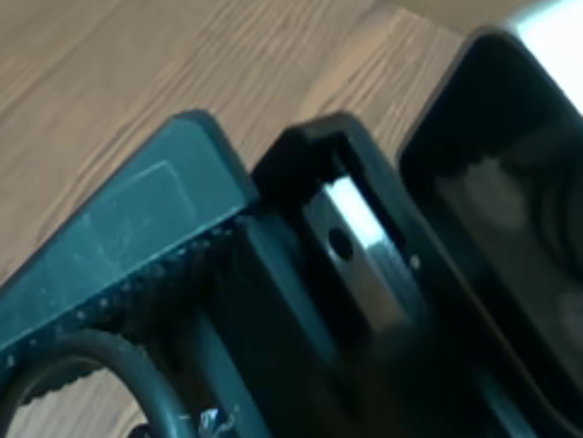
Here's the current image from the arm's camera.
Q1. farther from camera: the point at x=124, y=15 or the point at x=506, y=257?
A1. The point at x=124, y=15

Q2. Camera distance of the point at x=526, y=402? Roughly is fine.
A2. 5 in

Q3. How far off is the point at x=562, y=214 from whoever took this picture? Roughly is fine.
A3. 3 in

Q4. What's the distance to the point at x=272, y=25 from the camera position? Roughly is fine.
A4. 30 in

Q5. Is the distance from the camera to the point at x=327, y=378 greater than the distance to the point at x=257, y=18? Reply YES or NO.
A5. NO

